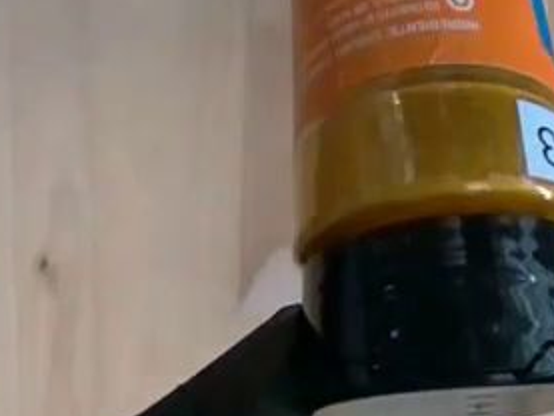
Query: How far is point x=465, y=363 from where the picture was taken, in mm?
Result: Approximately 76 mm.
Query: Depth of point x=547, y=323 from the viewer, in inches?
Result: Estimated at 3.1 in.
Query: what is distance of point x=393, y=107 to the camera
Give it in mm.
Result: 89 mm or so.
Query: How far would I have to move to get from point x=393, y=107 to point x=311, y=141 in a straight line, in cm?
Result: 1.5 cm
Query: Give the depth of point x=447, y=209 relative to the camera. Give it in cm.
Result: 8.3 cm from the camera.
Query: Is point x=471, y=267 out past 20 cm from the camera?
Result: no
